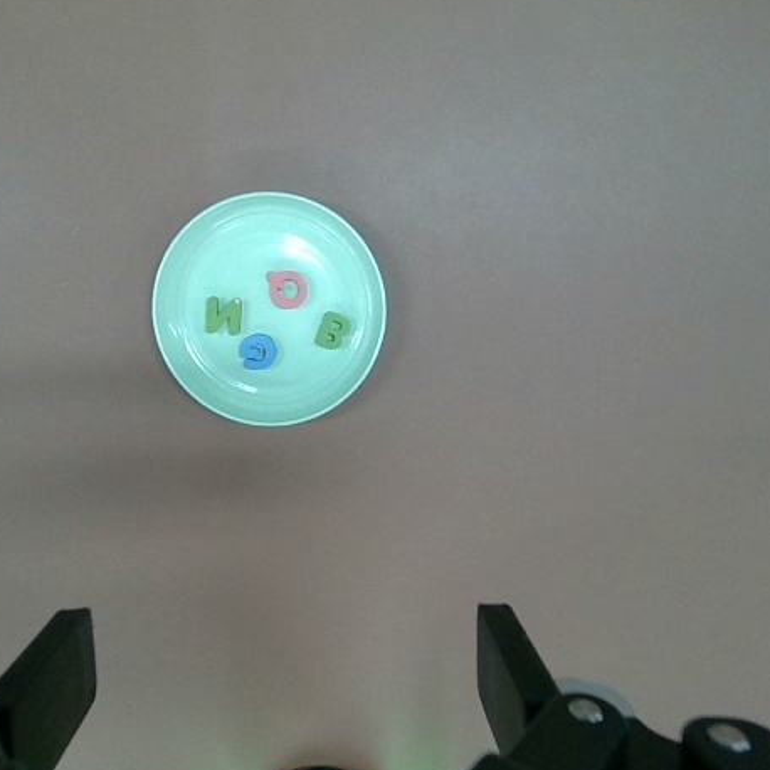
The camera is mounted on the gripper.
**Question:** Along the hand's own axes, what displacement gets it to the light green plate @ <269, 311>?
A. right by 3.6 cm, up by 7.2 cm and forward by 42.0 cm
B. left by 3.6 cm, down by 7.2 cm and forward by 42.0 cm
C. left by 3.6 cm, up by 7.2 cm and forward by 42.0 cm
D. right by 3.6 cm, down by 7.2 cm and forward by 42.0 cm
**Answer:** C

**Question:** From the fingertips, how far forward (along the gripper axis) is the green p-like letter @ <229, 315>?
A. 24.5 cm
B. 41.9 cm
**Answer:** B

**Question:** How far sideways must you move the gripper to be aligned with the green p-like letter @ <229, 315>?
A. left by 7.2 cm
B. right by 7.2 cm
**Answer:** A

**Question:** which way in the cam pic up or down so the jaws face the green p-like letter @ <229, 315>
A. up
B. down
**Answer:** A

